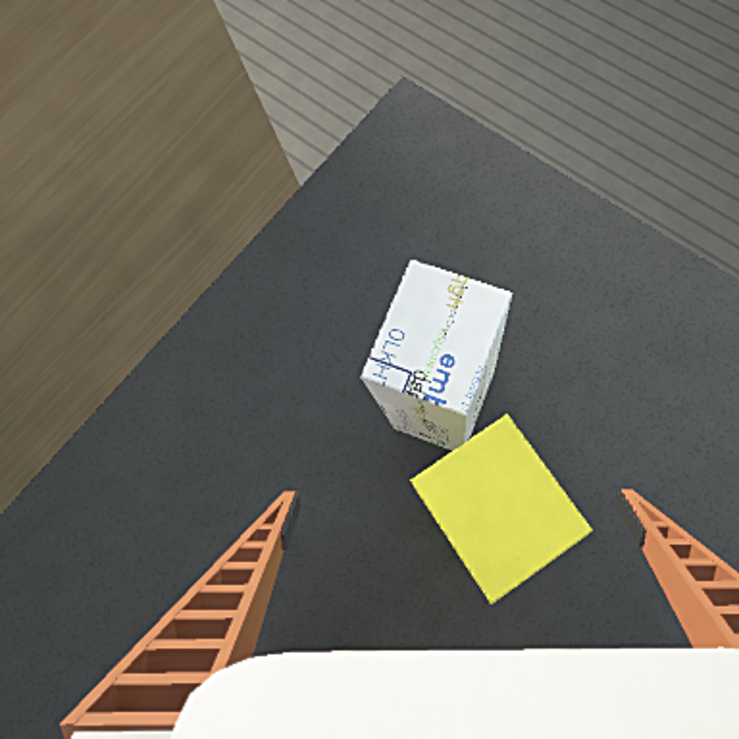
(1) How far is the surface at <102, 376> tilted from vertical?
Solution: 0°
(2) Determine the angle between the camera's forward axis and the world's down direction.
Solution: 18°
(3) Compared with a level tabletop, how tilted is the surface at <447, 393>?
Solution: 1°
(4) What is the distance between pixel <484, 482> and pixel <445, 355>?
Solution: 5.6 cm
